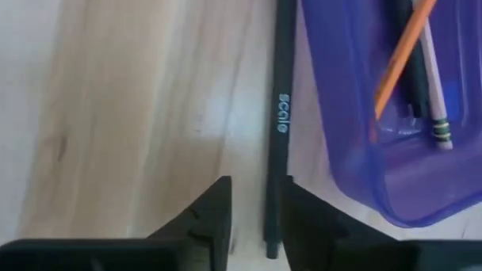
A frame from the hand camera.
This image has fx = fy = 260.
wrist cam says up or down from the tool axis for the orange pencil near column 414, row 28?
up

From the wrist camera, does the purple supply box near column 417, row 182 show up left or right of the gripper?
right

How much does the wrist need to advance for the fingertips to be even with the purple supply box near column 417, row 182? [cm] Roughly is fine.
2

